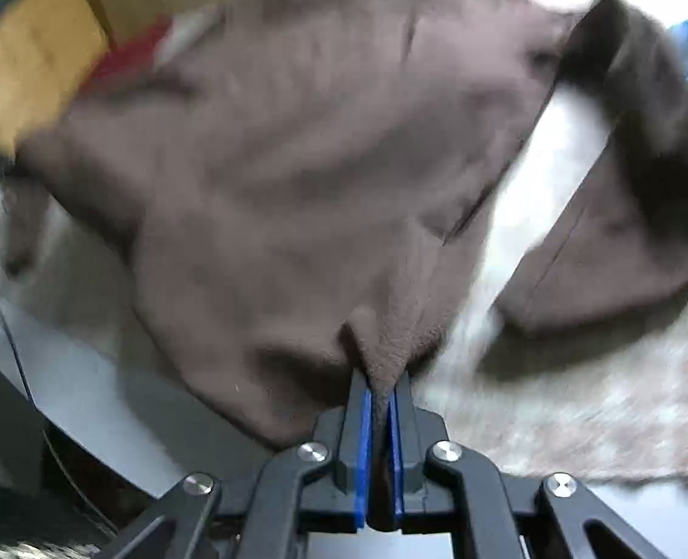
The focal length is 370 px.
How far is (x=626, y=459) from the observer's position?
11.6cm

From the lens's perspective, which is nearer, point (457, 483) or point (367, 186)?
point (457, 483)

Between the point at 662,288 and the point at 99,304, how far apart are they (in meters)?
0.37

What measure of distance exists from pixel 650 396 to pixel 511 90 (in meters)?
0.20

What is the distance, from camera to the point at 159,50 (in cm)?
44.9

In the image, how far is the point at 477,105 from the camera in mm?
197

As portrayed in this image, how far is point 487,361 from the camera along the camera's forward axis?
0.511ft

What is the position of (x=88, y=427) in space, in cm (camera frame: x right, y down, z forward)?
(-18.6, 10.4, 20.4)

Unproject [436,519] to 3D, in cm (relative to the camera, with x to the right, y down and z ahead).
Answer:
(1.7, 4.8, 6.0)

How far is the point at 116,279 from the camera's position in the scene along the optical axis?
251mm

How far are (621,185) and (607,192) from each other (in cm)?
1.2

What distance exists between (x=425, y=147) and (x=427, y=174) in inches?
0.73

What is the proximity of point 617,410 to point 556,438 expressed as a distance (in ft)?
0.11

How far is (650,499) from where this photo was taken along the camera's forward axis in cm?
10.3

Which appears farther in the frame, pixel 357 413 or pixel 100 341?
pixel 100 341

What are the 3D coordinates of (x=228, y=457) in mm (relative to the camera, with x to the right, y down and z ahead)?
(-61, 91, 169)

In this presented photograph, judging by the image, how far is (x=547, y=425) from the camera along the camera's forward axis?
5.35 inches

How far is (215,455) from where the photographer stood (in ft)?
0.56

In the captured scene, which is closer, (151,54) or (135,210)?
(135,210)

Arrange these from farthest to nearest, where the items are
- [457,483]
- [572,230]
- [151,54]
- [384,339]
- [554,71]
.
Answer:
[151,54]
[554,71]
[572,230]
[384,339]
[457,483]

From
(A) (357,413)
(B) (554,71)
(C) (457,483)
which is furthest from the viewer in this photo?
(B) (554,71)

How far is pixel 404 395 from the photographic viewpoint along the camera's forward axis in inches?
3.78

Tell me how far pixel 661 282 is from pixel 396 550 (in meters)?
0.18
